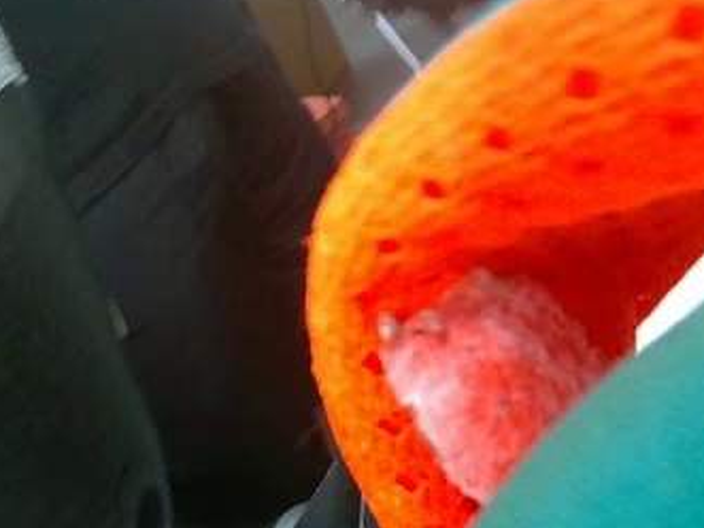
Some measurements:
The point at (466, 354) has a depth from the camera of 6.0 centimeters.
The segment joining the point at (583, 13) and the point at (511, 277) has a length of 1.9 centimeters.
In the real scene, the point at (373, 505) and the point at (479, 497) are separated by 1.0 centimeters, point to point.
